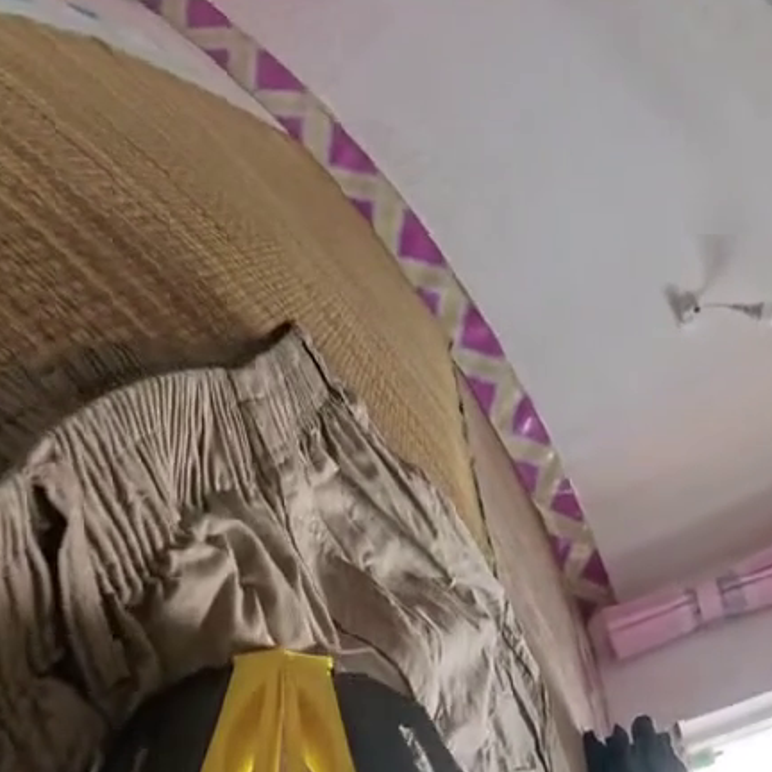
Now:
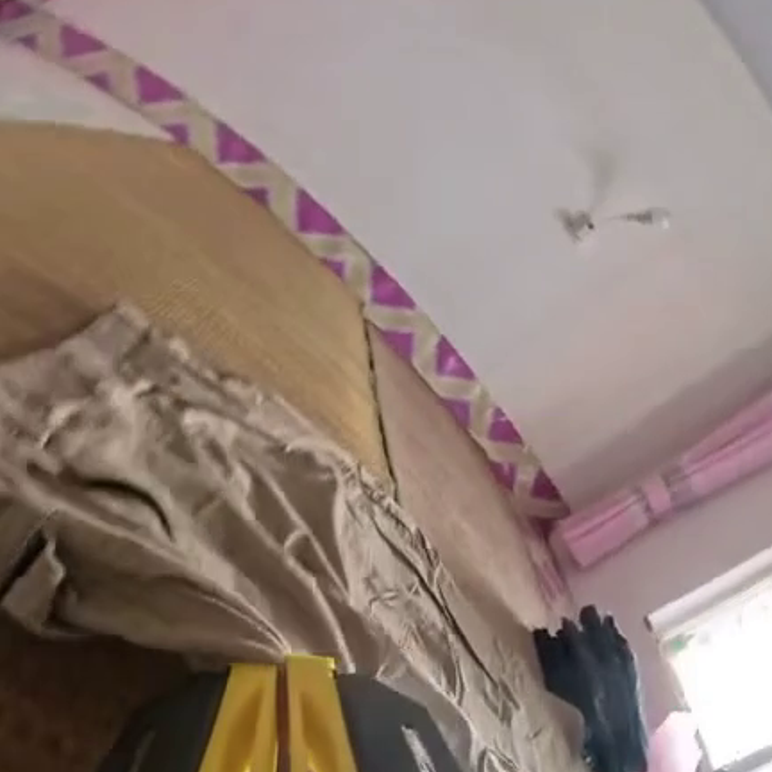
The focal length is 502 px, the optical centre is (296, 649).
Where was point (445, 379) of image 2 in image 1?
[520, 440]
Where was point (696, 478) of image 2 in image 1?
[750, 588]
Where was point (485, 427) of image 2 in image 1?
[549, 497]
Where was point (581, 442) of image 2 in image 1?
[642, 530]
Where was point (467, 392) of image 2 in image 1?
[538, 457]
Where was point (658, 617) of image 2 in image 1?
[688, 726]
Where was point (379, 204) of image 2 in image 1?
[491, 249]
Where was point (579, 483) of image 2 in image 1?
[631, 572]
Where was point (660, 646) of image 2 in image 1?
[685, 753]
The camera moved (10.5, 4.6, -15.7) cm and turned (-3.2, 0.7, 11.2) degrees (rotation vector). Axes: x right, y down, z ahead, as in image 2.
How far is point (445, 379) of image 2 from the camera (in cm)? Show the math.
Same point in image 1: (520, 440)
Lens distortion: too large to triangulate
Estimated depth: about 276.5 cm
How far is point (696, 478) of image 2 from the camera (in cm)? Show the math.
Same point in image 1: (750, 588)
Lens distortion: too large to triangulate
Estimated depth: about 254.9 cm
